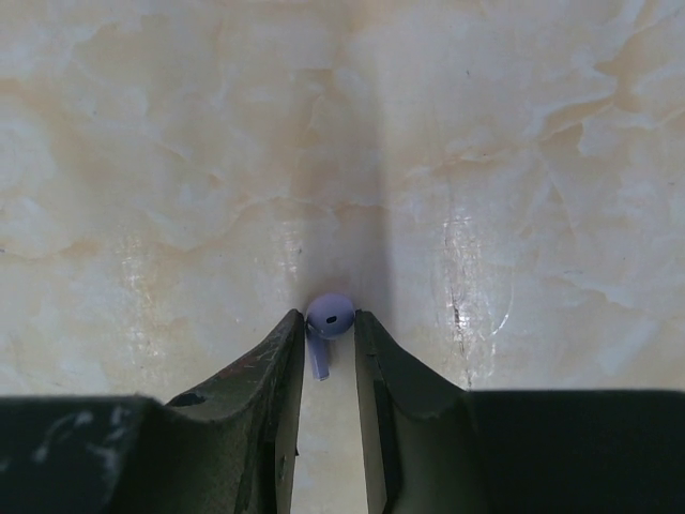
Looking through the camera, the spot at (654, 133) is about 132mm away.
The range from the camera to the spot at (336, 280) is 149mm.
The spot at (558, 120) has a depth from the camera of 132mm.
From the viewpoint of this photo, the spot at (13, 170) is 147mm away.
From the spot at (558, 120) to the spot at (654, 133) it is 31mm.
